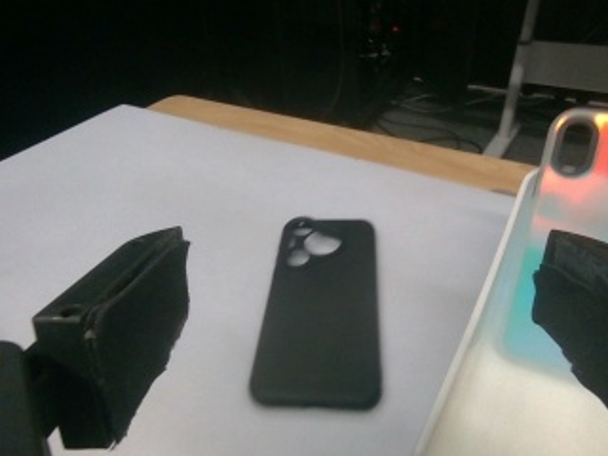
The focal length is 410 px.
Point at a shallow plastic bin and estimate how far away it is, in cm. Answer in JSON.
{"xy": [475, 314], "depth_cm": 16.3}
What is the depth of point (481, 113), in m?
1.88
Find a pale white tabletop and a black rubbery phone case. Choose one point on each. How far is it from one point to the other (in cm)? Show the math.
Pale white tabletop: at (107, 179), depth ~ 45.4 cm
Black rubbery phone case: at (320, 308), depth ~ 27.9 cm
Difference in the image plane ~ 25.7 cm
Depth difference = 45.4 - 27.9 = 17.5 cm
Total distance = sqrt(difference in the image plane**2 + depth difference**2) = sqrt(25.7**2 + 17.5**2) = 31.1 cm
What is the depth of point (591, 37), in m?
1.44
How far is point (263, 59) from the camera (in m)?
1.52
